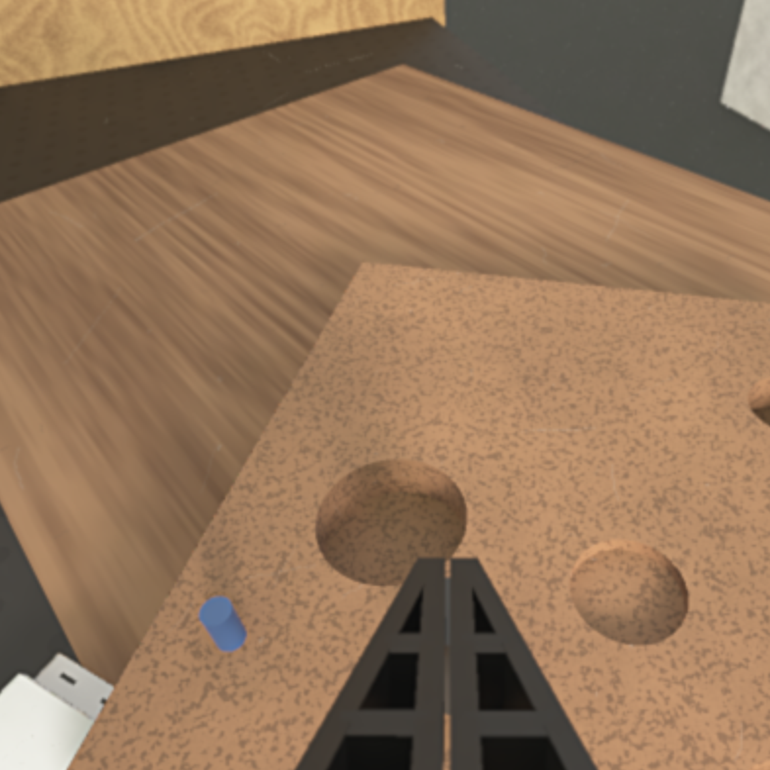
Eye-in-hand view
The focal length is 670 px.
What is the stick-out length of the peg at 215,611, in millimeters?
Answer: 12
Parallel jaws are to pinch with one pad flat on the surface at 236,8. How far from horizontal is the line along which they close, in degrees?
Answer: 0
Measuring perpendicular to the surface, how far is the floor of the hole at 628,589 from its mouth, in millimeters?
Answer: 5
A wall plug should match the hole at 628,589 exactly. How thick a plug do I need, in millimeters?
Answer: 27
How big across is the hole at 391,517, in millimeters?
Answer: 40
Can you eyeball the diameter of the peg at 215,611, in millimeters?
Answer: 7
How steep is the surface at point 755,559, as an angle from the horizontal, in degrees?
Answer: 0
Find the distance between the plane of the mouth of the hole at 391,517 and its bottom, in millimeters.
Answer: 15
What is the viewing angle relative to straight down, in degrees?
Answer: 47
